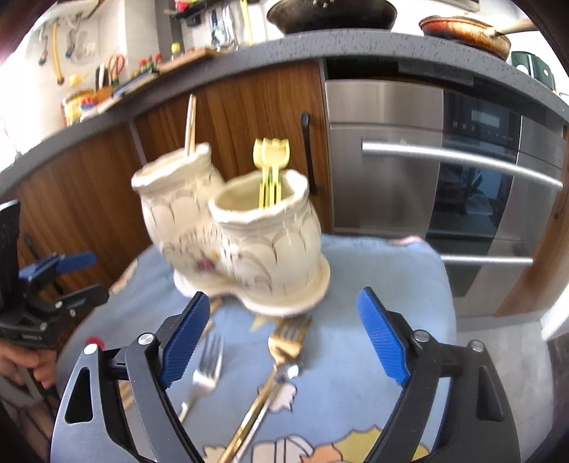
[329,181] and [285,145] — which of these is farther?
[329,181]

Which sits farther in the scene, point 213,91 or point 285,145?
point 213,91

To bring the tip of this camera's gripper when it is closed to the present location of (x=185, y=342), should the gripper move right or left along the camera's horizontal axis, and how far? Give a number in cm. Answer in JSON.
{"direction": "left", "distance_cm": 4.3}

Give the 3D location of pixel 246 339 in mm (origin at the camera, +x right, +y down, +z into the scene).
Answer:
(-36, 98, 189)

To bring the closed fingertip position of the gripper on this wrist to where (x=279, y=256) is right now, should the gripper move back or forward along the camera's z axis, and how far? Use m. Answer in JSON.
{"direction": "forward", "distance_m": 0.025}

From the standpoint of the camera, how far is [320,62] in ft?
0.865

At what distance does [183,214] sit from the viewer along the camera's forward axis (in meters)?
0.165

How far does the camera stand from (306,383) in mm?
147

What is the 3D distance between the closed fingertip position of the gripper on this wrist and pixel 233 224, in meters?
0.058

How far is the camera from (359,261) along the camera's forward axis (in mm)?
244

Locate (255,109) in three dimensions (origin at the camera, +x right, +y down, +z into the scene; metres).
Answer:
(-0.051, -0.222, 0.339)

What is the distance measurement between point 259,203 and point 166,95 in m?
0.359

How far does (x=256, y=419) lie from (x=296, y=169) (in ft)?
1.242

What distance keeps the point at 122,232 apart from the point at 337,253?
502mm

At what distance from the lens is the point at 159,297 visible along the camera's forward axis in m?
0.240

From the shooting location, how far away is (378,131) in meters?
0.306

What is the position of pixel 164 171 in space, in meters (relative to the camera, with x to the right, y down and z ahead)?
(-0.093, -0.050, 0.147)

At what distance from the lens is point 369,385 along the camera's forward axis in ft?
0.440

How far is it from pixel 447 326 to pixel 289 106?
378 millimetres

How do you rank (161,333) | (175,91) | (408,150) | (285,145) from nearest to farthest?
1. (161,333)
2. (285,145)
3. (408,150)
4. (175,91)

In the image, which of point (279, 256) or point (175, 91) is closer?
point (279, 256)

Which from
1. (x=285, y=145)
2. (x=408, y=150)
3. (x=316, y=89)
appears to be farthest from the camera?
(x=316, y=89)

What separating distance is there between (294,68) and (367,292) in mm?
346

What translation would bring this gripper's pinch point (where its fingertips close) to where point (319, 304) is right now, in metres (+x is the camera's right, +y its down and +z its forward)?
(0.034, 0.032, 0.081)

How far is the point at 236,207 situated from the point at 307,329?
12.6 cm

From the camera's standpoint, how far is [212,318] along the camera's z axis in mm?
212

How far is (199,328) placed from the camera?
9.4 cm
